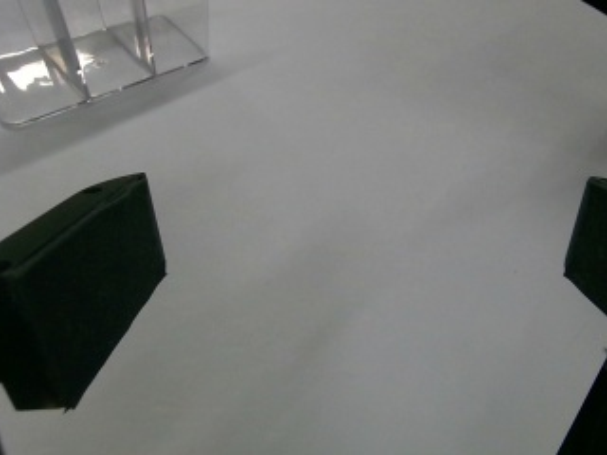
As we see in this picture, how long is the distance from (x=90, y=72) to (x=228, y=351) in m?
0.169

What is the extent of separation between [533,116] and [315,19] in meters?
0.193

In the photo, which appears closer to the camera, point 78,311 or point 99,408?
point 78,311

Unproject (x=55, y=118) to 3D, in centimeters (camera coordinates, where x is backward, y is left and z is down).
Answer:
(-23.6, 13.5, -6.0)

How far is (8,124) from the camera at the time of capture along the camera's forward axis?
8.94 inches

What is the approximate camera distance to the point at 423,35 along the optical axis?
1.145ft

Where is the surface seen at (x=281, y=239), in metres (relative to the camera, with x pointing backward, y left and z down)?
(-0.215, 0.011, 0.006)

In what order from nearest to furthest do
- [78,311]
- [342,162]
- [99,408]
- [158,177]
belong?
[78,311], [99,408], [158,177], [342,162]

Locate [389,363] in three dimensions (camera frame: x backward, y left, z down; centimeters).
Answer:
(-18.7, -4.0, 6.3)

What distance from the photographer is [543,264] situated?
9.07 inches

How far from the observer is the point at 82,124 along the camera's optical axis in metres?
0.237

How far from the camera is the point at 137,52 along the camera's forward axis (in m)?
0.242

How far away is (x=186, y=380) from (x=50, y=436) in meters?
0.048

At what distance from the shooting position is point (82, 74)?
0.755ft

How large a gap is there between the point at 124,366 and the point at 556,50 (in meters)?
0.446

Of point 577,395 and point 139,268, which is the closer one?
point 139,268

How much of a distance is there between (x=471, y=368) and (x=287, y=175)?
0.141 metres

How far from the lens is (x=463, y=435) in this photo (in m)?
0.173

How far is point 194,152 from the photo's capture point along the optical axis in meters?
0.238

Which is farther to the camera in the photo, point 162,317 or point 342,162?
point 342,162

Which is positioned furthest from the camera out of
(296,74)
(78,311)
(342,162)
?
(296,74)

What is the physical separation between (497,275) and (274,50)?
22.0 centimetres

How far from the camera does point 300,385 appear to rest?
0.578 ft
